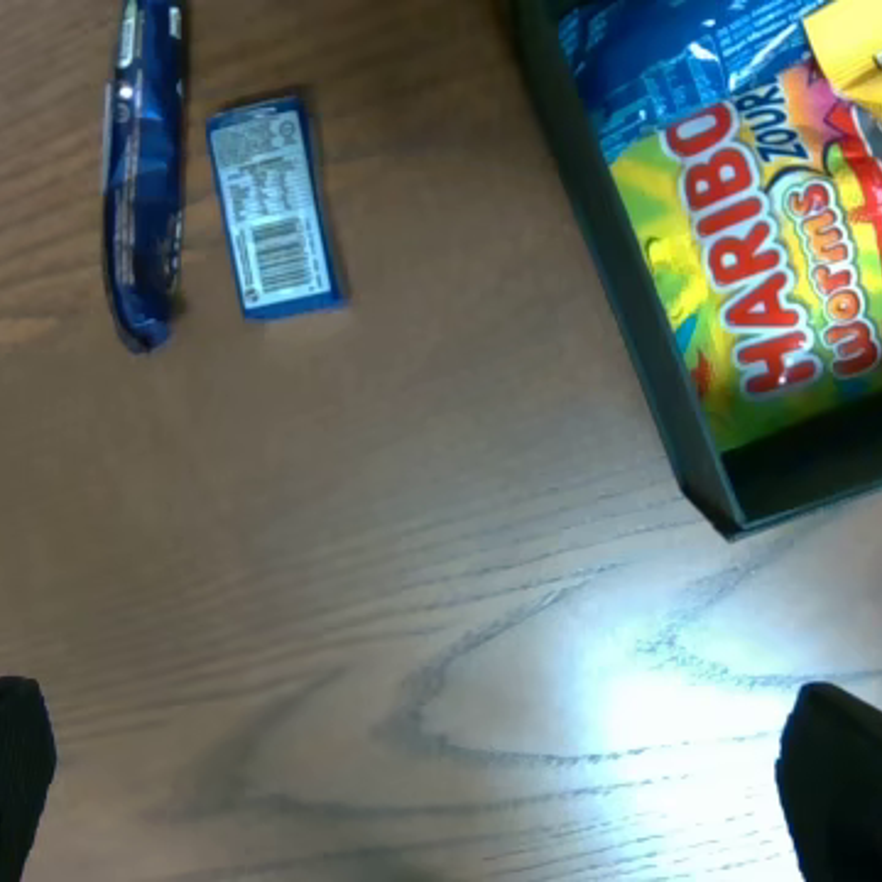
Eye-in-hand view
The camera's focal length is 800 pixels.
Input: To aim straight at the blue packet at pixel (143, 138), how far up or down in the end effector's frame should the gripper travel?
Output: up by 4.3 centimeters
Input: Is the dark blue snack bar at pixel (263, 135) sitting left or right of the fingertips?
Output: left
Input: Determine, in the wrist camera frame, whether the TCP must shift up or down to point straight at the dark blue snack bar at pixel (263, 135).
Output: up
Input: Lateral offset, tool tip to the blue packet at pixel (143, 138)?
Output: left by 10.0 centimeters
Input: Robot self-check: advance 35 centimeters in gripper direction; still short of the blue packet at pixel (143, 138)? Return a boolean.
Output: false
